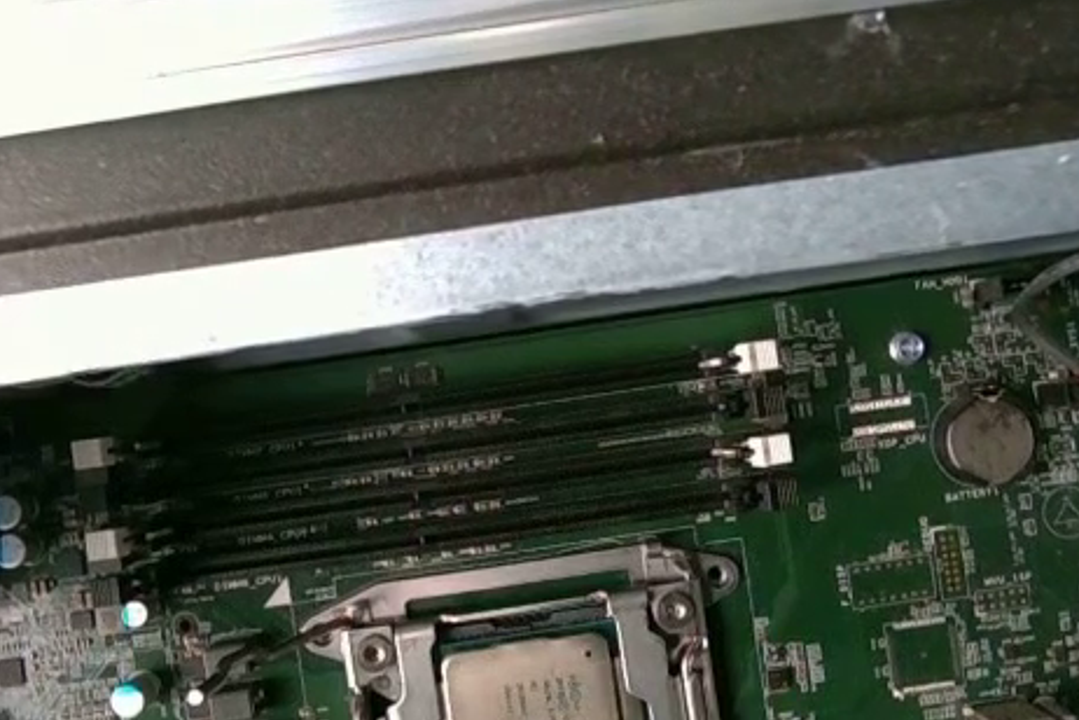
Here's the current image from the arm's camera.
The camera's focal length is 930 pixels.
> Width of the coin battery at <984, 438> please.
2.3cm.
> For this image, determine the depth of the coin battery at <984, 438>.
21.2cm.
